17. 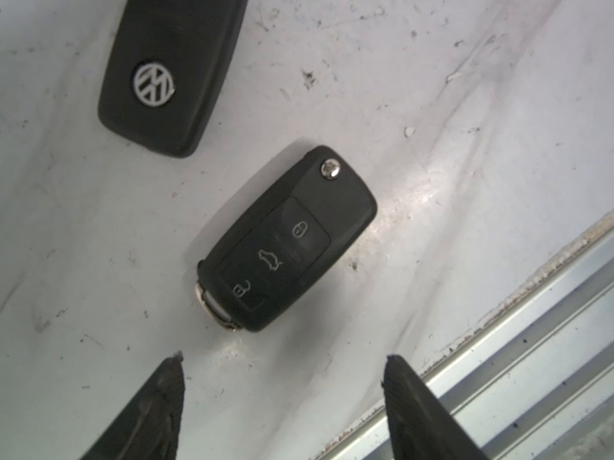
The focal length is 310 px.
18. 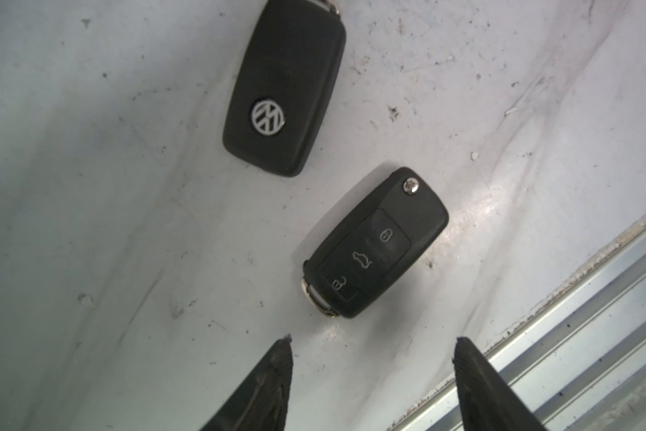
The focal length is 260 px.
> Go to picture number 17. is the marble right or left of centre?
Right
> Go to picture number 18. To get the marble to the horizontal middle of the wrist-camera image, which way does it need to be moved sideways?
Left
